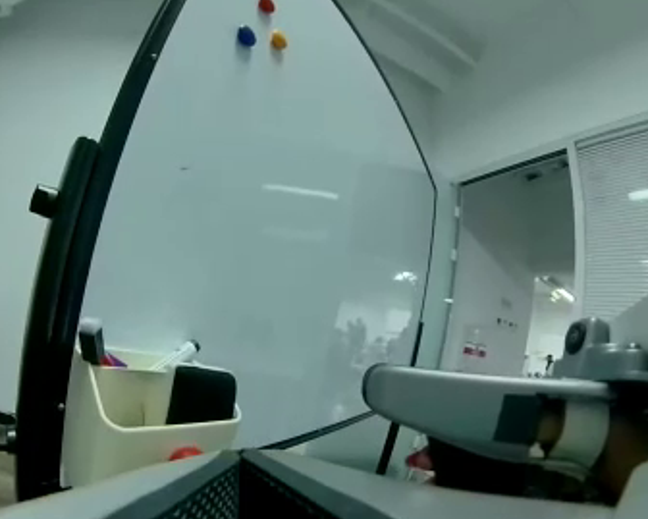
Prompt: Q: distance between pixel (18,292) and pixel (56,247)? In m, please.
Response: They're about 1.691 m apart.

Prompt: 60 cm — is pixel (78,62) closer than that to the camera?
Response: No.

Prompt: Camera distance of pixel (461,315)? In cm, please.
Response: Depth: 234.4 cm.

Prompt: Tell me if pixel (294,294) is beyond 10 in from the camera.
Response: Yes.

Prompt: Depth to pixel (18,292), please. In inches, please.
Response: About 40.3 in from the camera.

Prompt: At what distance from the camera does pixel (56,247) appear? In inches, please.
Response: It's about 6.1 in away.

